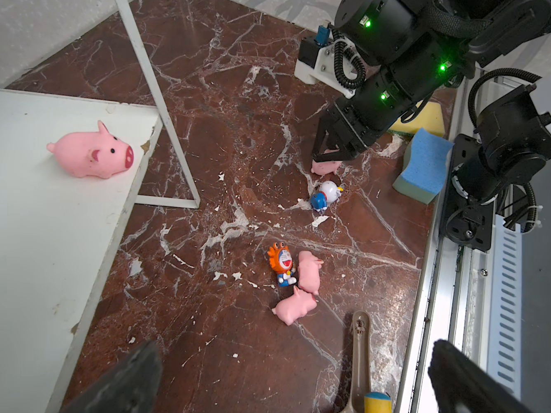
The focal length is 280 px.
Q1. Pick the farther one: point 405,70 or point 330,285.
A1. Point 330,285.

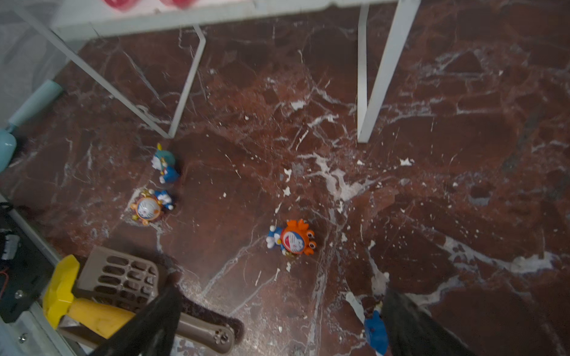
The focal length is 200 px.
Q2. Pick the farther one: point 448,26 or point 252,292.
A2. Point 448,26.

